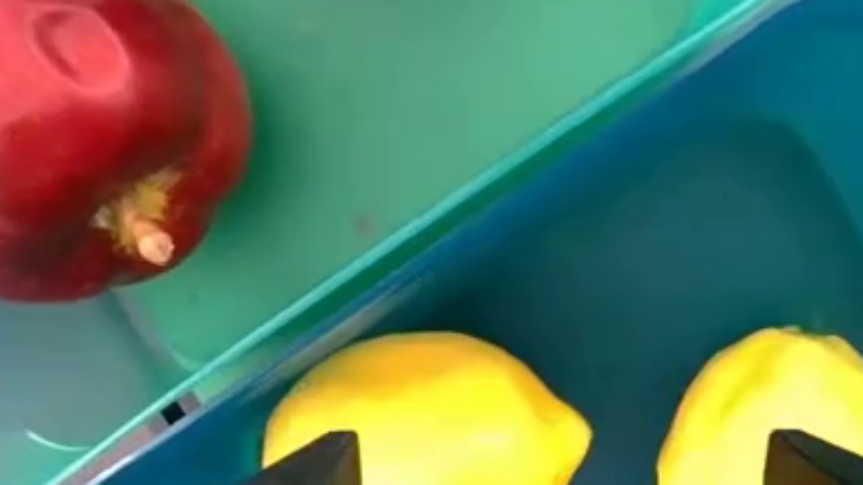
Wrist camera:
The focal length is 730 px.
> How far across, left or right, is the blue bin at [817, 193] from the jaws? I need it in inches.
right by 2.4 in
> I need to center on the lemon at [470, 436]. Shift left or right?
left
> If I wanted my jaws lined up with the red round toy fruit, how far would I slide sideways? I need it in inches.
left by 3.7 in
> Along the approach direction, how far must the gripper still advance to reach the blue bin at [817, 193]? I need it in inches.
~2.9 in
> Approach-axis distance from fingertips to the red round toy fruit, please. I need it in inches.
~1.3 in
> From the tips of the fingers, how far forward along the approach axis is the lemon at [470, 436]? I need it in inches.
~1.2 in
